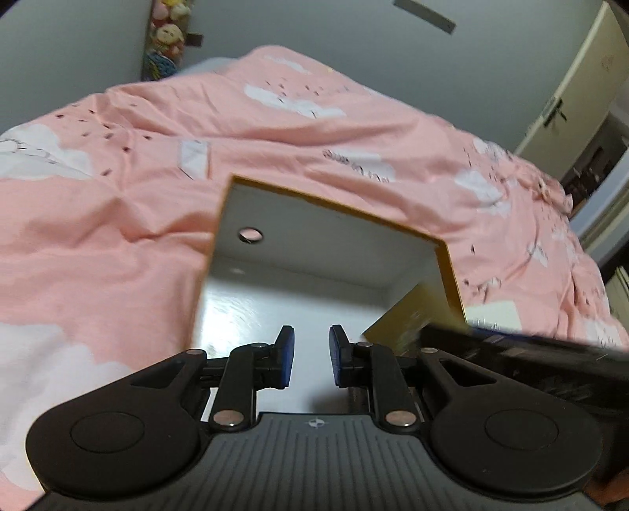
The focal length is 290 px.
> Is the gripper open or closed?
Open.
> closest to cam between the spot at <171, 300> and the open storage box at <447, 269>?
The spot at <171, 300> is nearer.
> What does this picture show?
A black gripper faces an open box with a white interior on a bed with pink, cloud-patterned bedding, with a grey wall and a door behind.
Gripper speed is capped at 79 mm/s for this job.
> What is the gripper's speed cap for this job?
79 mm/s
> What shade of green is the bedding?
It's pink, not green.
